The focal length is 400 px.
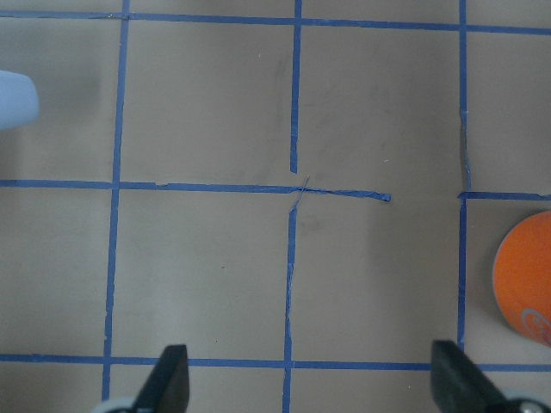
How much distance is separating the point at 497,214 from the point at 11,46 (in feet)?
2.336

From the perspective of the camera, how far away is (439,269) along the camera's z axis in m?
0.549

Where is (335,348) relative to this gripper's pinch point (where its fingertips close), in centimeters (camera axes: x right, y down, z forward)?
(6.7, 13.3, 38.1)

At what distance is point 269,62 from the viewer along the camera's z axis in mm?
556

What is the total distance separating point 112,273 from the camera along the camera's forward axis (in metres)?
0.540

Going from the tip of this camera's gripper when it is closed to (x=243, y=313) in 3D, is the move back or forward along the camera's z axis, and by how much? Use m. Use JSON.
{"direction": "forward", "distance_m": 0.381}

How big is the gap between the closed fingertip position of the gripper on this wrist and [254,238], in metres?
0.388

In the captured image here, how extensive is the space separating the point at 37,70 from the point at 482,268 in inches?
26.46

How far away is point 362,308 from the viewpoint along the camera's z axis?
54.5 centimetres

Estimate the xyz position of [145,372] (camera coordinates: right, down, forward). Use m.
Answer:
(-0.176, 0.221, 0.535)

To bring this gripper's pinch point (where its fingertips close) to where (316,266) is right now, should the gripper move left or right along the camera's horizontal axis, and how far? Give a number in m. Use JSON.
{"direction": "right", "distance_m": 0.042}

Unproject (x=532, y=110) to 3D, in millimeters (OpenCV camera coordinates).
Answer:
(360, -138, 561)

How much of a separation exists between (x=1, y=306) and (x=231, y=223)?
32.9 cm

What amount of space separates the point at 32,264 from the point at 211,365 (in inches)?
10.93

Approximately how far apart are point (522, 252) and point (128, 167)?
0.516 m

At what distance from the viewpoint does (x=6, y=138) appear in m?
0.545

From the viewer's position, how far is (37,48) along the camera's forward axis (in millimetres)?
551

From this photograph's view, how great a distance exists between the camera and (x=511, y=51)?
0.563m

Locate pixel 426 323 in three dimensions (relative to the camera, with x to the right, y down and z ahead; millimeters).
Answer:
(205, 157, 545)

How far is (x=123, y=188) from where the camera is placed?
0.545m

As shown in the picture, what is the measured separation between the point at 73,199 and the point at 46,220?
1.81 inches

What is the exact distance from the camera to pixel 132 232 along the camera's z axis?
54.3 cm
